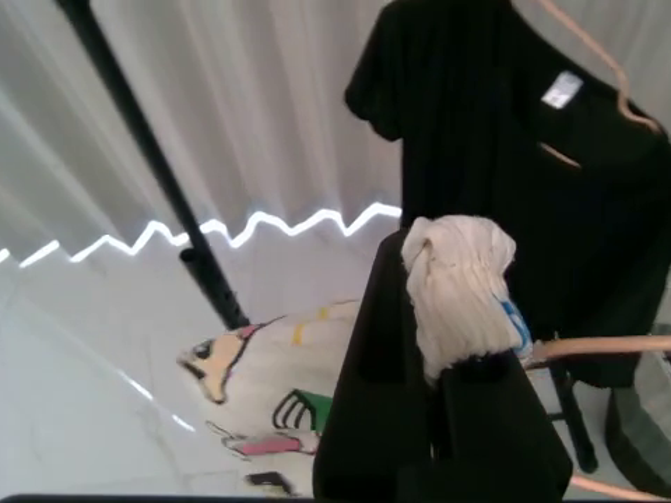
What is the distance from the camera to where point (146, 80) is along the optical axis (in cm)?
119.5

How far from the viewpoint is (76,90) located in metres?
1.18

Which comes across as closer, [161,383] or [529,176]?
[529,176]

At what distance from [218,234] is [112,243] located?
1.150 feet

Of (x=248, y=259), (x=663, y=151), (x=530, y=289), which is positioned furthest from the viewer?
(x=248, y=259)

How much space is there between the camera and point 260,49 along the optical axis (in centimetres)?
105.6

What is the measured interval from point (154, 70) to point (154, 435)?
3.088ft

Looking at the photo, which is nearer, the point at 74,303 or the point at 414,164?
the point at 414,164

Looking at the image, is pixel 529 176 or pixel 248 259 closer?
pixel 529 176

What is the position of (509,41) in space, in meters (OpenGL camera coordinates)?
(0.168, 0.203, -0.424)

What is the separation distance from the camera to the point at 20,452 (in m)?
1.24

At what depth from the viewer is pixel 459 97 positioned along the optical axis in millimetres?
507

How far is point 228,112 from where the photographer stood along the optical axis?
136.2cm

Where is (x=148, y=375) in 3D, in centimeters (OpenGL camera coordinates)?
(-52.3, -35.1, -132.6)

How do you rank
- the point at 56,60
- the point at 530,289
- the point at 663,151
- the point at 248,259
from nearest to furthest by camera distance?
the point at 663,151 < the point at 530,289 < the point at 56,60 < the point at 248,259

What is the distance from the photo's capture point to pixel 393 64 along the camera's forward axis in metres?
0.56

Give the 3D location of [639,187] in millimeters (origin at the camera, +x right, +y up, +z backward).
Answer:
(286, 60, -401)

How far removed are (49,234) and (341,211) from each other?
942 millimetres

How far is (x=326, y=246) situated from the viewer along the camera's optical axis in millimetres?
1527

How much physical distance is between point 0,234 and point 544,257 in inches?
64.57

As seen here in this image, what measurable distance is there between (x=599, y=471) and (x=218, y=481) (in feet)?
3.07

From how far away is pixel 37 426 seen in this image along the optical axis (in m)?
1.27

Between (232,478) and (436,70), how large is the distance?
1.06 metres
